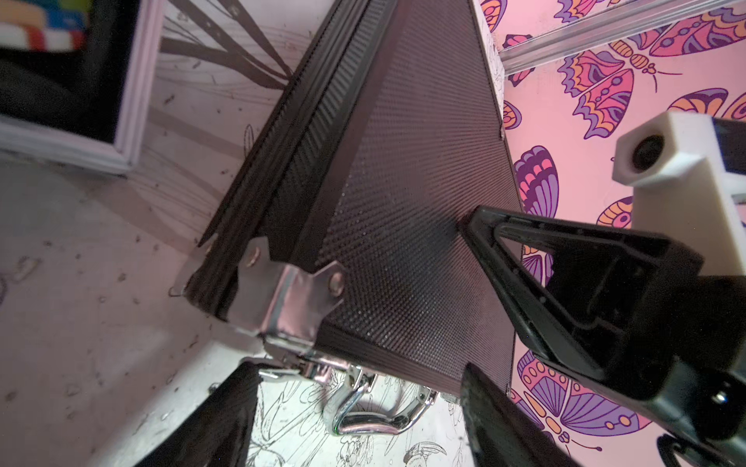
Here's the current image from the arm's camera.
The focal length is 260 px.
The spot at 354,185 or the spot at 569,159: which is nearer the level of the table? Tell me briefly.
Of the spot at 354,185 and the spot at 569,159, the spot at 354,185 is lower.
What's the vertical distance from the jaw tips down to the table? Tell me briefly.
To bring its tips level with the table, the hand must descend 2.1 inches.
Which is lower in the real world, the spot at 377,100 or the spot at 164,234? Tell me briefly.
The one that's lower is the spot at 164,234.
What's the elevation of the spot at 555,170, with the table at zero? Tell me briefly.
The spot at 555,170 is 3.0 inches above the table.
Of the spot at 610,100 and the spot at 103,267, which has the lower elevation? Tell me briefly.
Of the spot at 610,100 and the spot at 103,267, the spot at 103,267 is lower.
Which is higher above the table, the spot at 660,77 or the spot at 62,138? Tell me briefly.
Of the spot at 660,77 and the spot at 62,138, the spot at 660,77 is higher.
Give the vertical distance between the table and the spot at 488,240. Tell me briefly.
The spot at 488,240 is 3.0 inches above the table.
